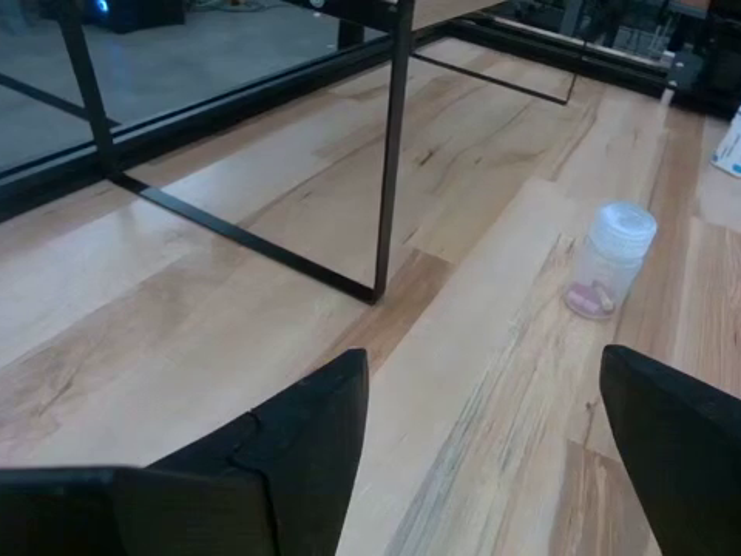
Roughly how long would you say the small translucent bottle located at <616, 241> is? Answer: That's around 0.068m.
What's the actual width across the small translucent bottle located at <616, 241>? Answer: Roughly 0.033m.
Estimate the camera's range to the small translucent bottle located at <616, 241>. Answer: 0.260m.
